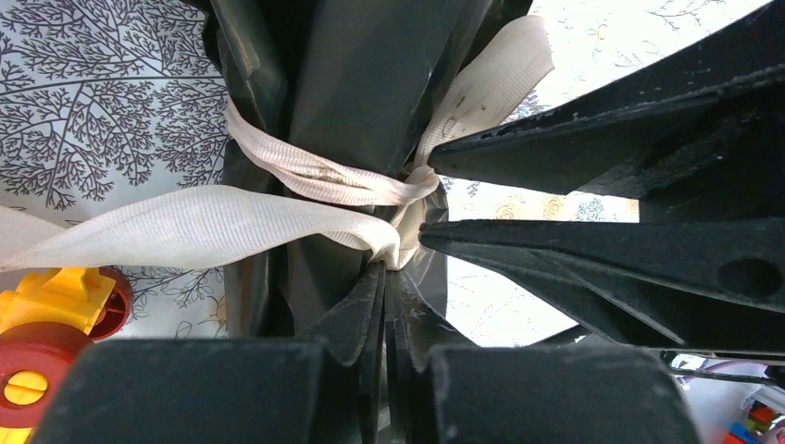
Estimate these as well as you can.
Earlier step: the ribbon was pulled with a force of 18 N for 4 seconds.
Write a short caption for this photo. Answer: Robot grippers tying a cream ribbon
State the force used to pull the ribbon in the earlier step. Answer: The ribbon was pulled with a force of 18 N.
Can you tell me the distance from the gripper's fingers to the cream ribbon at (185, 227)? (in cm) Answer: 7.2
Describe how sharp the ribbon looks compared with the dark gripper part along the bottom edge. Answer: The ribbon is fairly sharp, while the dark part along the bottom edge is blurry.
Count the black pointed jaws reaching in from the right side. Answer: There are two black pointed jaws reaching in from the right.
